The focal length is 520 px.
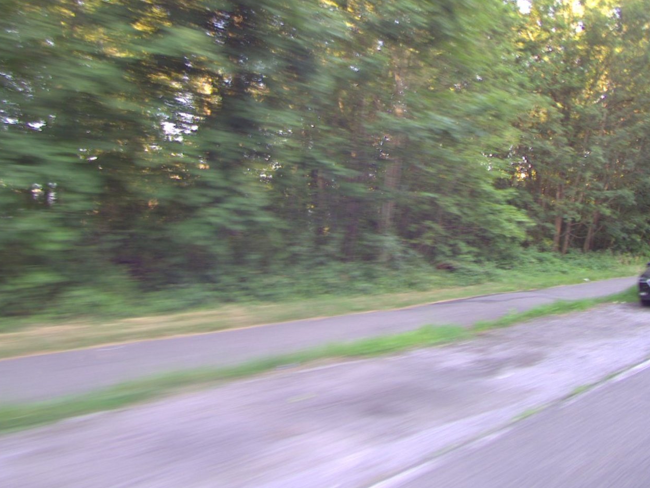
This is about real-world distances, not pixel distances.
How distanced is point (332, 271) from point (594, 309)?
577 centimetres

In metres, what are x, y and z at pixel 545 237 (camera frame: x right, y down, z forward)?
(10.65, -0.31, 25.24)

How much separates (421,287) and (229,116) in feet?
22.6

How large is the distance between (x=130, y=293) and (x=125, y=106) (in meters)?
3.28

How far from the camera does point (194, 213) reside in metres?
9.74

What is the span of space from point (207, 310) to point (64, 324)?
2315 millimetres

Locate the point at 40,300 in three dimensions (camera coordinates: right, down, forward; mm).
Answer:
(-4698, 895, 8383)

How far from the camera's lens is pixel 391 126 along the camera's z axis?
1182 cm

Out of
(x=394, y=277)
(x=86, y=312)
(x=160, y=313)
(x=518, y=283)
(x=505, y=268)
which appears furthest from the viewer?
(x=505, y=268)

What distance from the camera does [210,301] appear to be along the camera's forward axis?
9642mm

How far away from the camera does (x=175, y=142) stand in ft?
29.0

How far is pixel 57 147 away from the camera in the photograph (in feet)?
25.2

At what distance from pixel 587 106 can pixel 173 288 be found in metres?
19.9

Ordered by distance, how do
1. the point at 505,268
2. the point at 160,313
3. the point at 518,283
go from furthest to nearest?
the point at 505,268 > the point at 518,283 > the point at 160,313

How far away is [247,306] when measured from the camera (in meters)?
9.70

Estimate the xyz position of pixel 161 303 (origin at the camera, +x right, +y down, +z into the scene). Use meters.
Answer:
(-2.77, 0.97, 8.69)

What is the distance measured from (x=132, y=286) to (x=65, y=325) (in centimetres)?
258

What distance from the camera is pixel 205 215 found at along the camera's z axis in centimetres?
956

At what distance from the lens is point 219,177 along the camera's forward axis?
30.9 ft

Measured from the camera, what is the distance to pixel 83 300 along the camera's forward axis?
8.13m

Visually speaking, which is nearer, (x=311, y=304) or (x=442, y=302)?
(x=311, y=304)

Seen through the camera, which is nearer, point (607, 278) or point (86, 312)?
point (86, 312)

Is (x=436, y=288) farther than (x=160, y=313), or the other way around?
(x=436, y=288)
